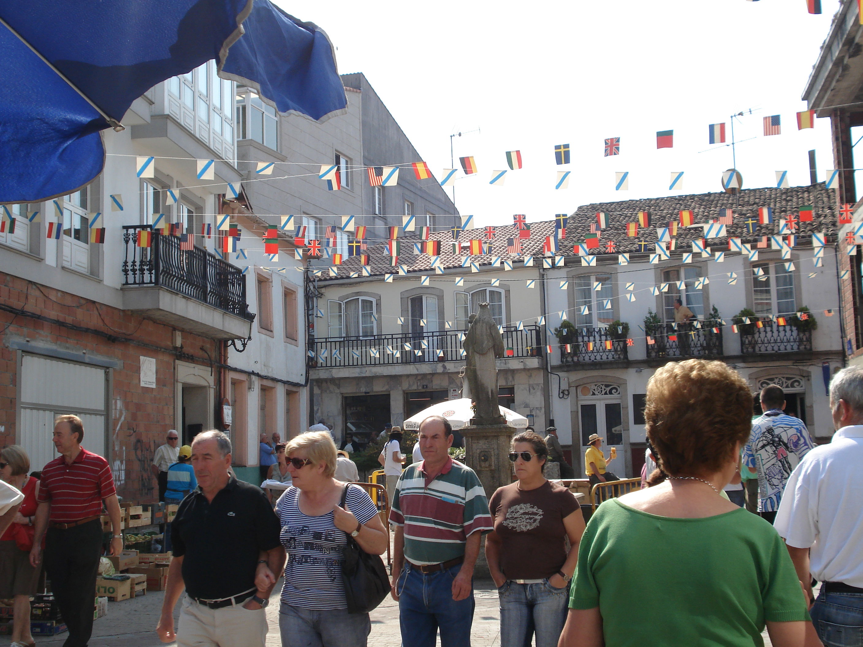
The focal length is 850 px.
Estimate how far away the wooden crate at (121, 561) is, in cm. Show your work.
Edge pixels: (112, 564), (138, 553)
True size: about 33.8 cm
Size in pixels = sqrt((138 - 112)^2 + (564 - 553)^2) = 28 px
Depth = focal length * true size / size in pixels = 850 * 33.8 / 28 = 1026.1 cm
